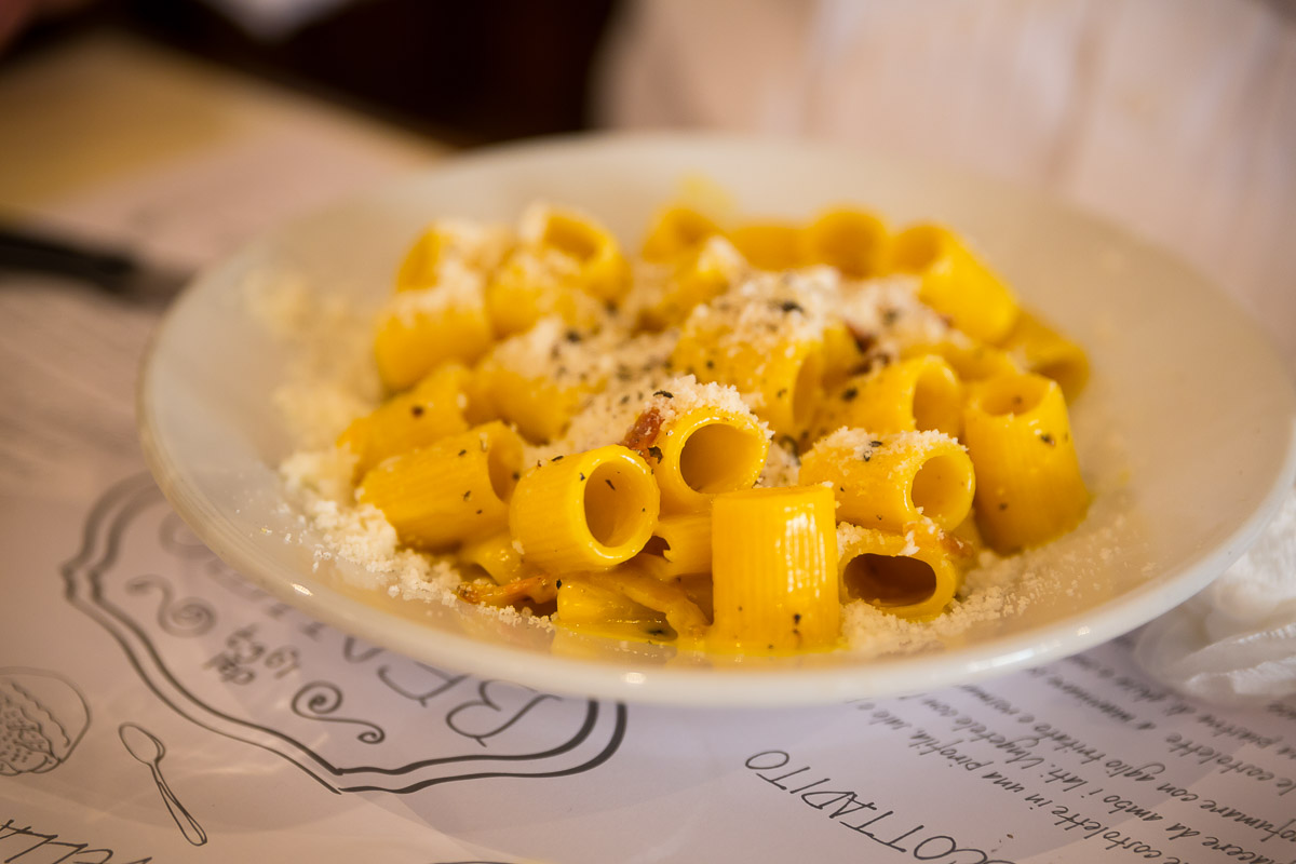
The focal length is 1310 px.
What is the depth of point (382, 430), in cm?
31.9
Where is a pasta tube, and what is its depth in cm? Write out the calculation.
Location: (1023, 461)
Endpoints: (1011, 376), (1035, 544)
Span in pixels = √((1035 - 1011)² + (544 - 376)²) = 170 px
Physical span ≈ 3.9 cm
Distance from the camera = focal length × physical span / span in pixels = 1310 × 3.9 / 170 = 30.1 cm
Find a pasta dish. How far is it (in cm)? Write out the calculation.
Location: (715, 421)
Endpoints: (352, 421), (1068, 432)
Span in pixels = √((1068 - 352)² + (432 - 421)²) = 716 px
Physical span ≈ 16.6 cm
Distance from the camera = focal length × physical span / span in pixels = 1310 × 16.6 / 716 = 30.4 cm
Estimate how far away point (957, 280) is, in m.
0.341
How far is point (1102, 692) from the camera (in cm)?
29.8
